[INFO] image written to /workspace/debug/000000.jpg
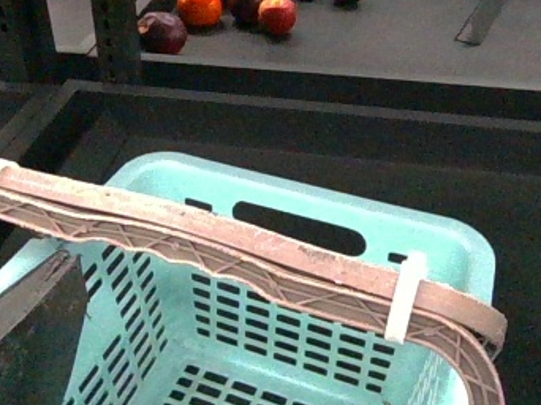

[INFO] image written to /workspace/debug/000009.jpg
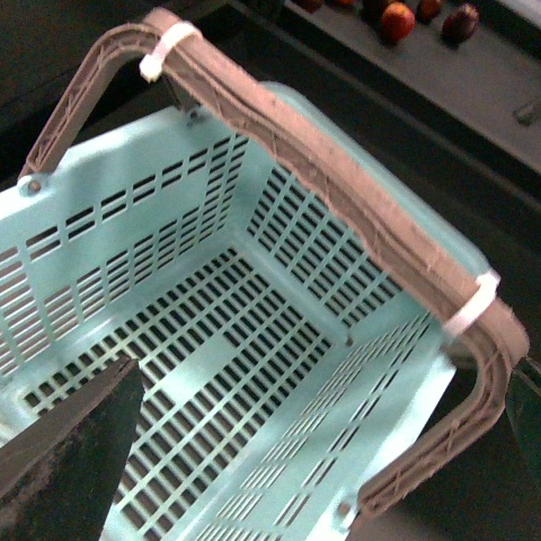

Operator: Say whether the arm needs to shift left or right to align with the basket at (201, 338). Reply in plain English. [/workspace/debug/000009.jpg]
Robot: Relative to the gripper, the basket at (201, 338) is on the left.
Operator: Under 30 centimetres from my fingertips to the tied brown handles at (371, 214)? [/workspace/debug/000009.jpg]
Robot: Yes
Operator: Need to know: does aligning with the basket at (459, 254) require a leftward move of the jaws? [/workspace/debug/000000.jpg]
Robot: No
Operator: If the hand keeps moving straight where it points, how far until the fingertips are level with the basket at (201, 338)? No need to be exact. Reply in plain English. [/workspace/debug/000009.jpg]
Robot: The approach-axis offset between the TCP and the basket at (201, 338) is 30 centimetres.
